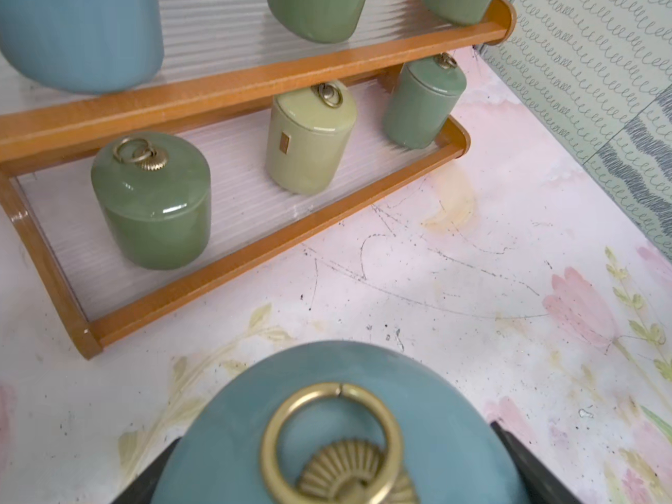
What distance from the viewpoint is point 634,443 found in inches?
14.13

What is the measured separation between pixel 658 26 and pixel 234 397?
0.793m

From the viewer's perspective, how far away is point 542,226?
19.51 inches

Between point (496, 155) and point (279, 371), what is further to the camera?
point (496, 155)

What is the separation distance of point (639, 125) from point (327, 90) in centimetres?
60.6

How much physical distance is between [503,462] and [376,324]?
0.888ft

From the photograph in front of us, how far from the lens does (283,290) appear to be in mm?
333

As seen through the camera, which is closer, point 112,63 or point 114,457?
point 112,63

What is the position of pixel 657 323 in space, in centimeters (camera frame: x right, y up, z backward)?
(43.6, -9.1, -46.2)

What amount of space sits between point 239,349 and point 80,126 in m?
0.188

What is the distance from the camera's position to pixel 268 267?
340 mm

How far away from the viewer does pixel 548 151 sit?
0.603 m

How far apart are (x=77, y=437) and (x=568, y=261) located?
0.562 meters

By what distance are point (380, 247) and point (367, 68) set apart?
0.578 feet

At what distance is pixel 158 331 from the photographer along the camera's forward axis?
28.3 cm

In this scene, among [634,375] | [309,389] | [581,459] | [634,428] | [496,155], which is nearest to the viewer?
[309,389]

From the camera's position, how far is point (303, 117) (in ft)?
1.003

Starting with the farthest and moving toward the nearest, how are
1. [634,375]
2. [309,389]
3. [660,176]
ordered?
[660,176] → [634,375] → [309,389]

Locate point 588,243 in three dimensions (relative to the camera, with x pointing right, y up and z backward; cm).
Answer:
(37.4, 1.1, -50.7)

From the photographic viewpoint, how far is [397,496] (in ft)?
0.188

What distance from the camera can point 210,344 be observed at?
0.950ft

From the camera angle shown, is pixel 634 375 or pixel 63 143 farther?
pixel 634 375

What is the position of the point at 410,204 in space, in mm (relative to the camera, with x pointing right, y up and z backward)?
(94, 57, -441)
